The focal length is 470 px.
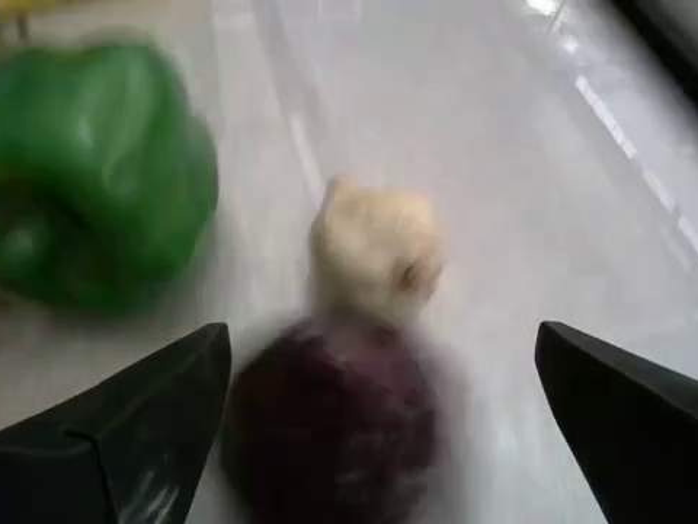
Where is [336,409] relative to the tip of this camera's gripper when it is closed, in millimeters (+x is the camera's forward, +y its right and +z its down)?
(7, -13, 17)

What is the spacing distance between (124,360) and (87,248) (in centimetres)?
4.8

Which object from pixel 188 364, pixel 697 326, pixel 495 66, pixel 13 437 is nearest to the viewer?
pixel 13 437

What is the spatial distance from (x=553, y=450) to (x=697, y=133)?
0.663 ft

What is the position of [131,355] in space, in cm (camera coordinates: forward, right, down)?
(16.3, -7.6, 3.3)

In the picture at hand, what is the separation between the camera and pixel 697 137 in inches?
10.00

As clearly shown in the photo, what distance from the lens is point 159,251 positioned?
135 millimetres

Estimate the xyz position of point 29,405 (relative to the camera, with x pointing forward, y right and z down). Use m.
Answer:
(0.151, -0.104, 0.046)

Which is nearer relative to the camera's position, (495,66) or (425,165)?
(425,165)

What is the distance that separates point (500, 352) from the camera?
0.18 meters

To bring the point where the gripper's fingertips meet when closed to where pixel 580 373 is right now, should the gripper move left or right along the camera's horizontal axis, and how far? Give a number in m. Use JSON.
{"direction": "right", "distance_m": 0.034}

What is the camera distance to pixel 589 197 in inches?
8.82

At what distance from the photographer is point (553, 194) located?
22.3cm

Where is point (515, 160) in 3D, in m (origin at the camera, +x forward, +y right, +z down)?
(0.232, 0.081, -0.049)

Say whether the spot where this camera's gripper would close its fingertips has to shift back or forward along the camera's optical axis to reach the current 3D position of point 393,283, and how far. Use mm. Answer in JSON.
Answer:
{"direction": "forward", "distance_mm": 52}

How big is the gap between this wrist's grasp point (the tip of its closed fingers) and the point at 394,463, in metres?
0.03

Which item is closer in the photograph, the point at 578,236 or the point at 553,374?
the point at 553,374

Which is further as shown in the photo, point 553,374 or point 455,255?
point 455,255

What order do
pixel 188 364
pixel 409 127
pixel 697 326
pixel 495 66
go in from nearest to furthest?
1. pixel 188 364
2. pixel 697 326
3. pixel 409 127
4. pixel 495 66

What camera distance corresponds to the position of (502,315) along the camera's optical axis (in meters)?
0.19

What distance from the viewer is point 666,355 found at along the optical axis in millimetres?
184

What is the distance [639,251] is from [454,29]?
16.7cm

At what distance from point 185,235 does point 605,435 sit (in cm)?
11.7

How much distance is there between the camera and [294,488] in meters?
0.11

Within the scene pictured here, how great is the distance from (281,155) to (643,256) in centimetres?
16.7

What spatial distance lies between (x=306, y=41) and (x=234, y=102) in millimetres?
63

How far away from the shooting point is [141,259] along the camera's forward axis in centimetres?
13.5
